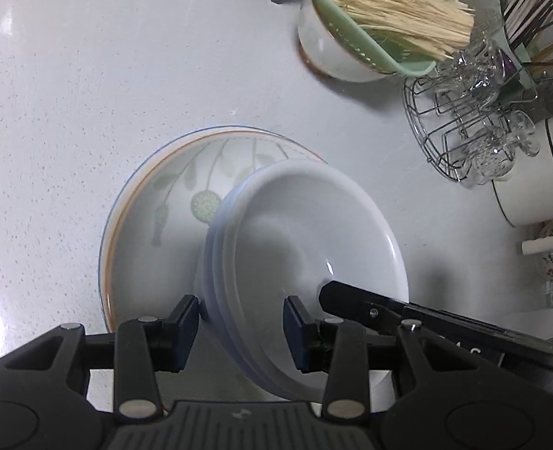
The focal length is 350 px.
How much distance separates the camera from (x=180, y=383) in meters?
0.193

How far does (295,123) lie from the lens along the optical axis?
0.994ft

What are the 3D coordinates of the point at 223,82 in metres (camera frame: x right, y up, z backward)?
(-0.042, 0.117, -0.272)

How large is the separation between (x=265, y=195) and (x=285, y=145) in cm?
6.9

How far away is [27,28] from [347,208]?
10.46 inches

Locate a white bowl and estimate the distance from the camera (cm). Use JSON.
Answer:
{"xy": [328, 53], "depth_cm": 28.5}

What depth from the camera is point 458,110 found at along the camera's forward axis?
0.435m

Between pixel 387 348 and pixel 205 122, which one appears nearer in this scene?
pixel 387 348

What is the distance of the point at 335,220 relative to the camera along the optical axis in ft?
0.635

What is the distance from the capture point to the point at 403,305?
0.160 metres

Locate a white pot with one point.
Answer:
(549, 176)

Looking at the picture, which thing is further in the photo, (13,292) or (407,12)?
(407,12)

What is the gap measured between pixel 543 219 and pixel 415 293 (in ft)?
1.195

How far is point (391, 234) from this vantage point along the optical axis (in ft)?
0.616

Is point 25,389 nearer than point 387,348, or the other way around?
point 25,389

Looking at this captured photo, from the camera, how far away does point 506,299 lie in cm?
48.6

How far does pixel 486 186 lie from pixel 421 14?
0.365m

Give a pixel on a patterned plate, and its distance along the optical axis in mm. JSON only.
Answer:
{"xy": [158, 209], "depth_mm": 190}

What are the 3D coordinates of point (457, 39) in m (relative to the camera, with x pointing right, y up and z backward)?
(0.160, 0.156, -0.244)

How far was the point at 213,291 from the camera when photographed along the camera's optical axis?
138 millimetres
